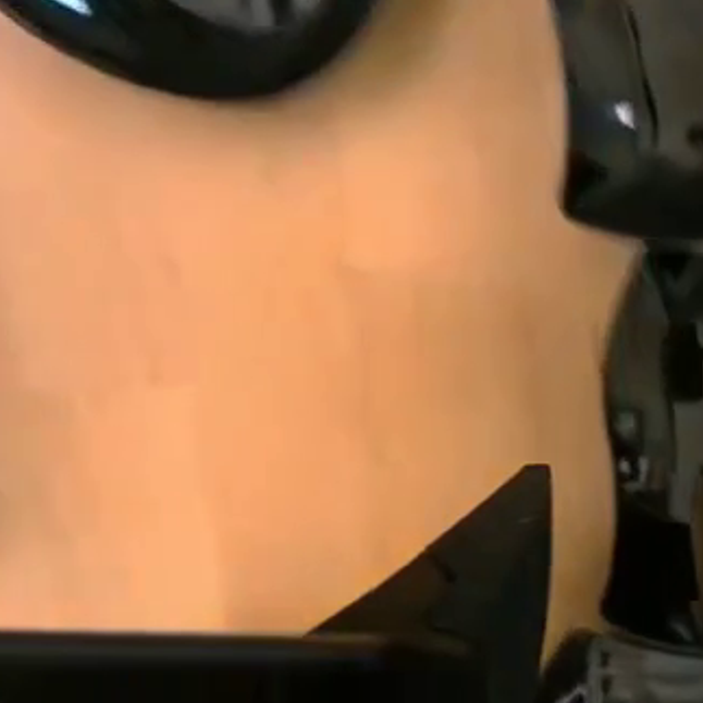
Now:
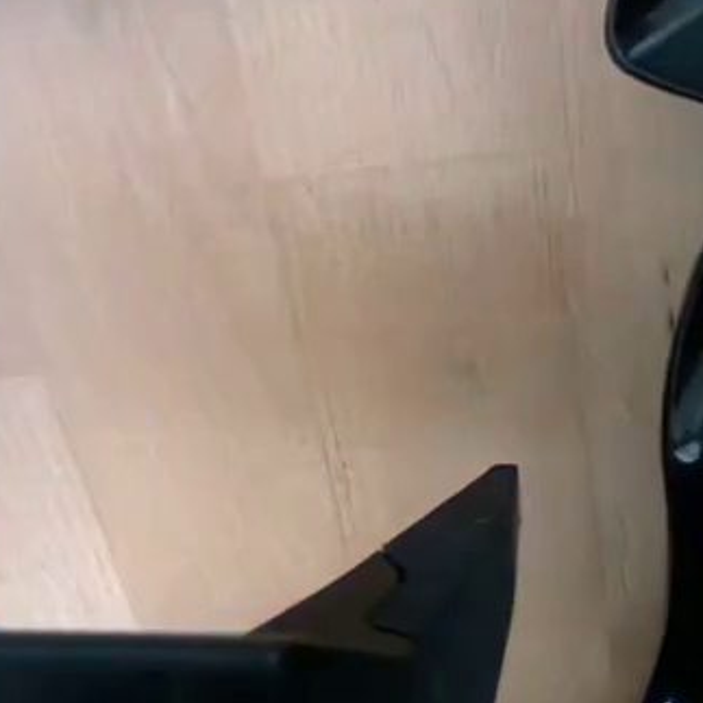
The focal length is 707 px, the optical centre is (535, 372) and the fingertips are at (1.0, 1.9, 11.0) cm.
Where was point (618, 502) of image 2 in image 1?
[568, 467]
